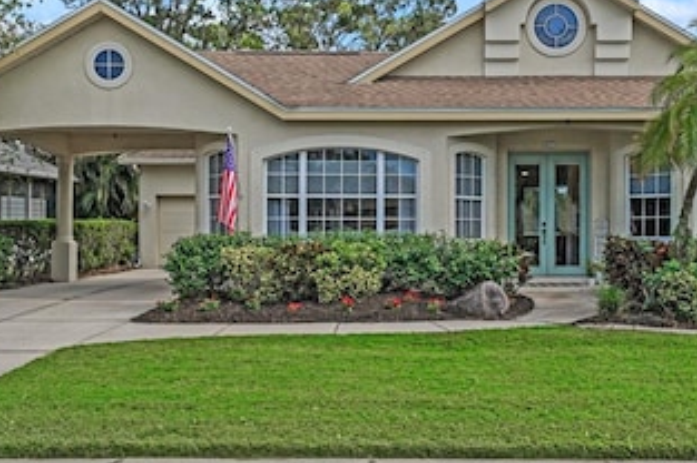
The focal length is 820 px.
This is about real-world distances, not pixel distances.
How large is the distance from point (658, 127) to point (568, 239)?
4552 mm

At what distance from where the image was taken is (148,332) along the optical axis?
439 inches

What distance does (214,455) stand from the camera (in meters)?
5.91

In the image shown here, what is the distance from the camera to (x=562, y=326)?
415 inches

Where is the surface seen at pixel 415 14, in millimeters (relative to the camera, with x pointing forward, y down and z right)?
(35749, -9666, 2966)

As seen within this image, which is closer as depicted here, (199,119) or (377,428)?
(377,428)

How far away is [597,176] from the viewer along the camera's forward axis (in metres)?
15.0

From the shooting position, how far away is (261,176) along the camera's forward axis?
14.4 meters

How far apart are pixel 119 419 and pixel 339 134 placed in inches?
325

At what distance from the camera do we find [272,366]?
8566mm

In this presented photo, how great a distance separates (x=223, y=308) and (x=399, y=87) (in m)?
5.42

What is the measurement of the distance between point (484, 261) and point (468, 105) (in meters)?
2.96

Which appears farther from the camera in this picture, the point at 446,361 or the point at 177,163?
the point at 177,163

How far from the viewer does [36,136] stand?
16555 millimetres

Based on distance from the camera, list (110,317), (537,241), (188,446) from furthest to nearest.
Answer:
(537,241)
(110,317)
(188,446)

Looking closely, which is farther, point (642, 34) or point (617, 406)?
point (642, 34)

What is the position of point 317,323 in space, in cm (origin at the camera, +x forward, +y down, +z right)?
(1158, 124, -40)

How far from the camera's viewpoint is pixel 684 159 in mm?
10763

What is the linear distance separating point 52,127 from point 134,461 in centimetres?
1019

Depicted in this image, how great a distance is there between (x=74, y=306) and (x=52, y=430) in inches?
318

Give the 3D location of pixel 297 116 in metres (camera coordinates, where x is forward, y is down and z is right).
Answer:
(13.89, -1.95, -0.85)

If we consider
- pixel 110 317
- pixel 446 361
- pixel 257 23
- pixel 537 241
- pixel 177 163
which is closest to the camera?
pixel 446 361

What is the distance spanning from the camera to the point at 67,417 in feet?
22.4
